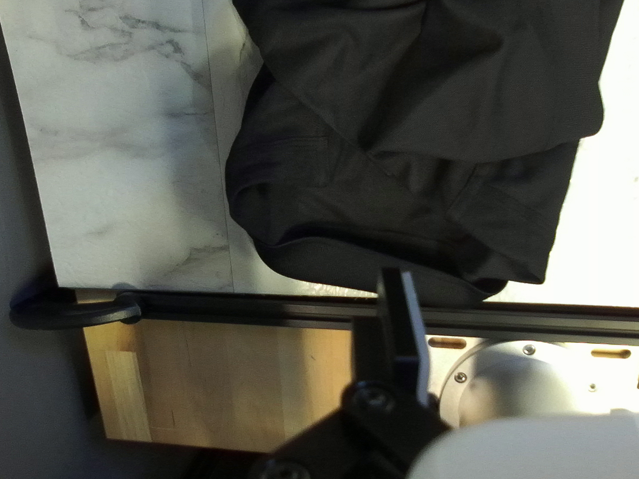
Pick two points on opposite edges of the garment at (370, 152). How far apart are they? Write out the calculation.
Actual size: about 21.5 cm
Edge pixels: (230, 152), (575, 152)
Size in pixels = 575 - 230 = 345 px
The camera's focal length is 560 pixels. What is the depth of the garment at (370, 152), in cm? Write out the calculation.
Depth = focal length * actual size / size in pixels = 560 * 21.5 / 345 = 34.9 cm
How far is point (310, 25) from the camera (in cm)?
32.7
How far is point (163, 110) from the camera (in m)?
0.411
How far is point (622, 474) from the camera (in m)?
0.069
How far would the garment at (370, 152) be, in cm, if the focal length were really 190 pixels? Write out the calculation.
Depth = focal length * actual size / size in pixels = 190 * 21.5 / 345 = 11.8 cm
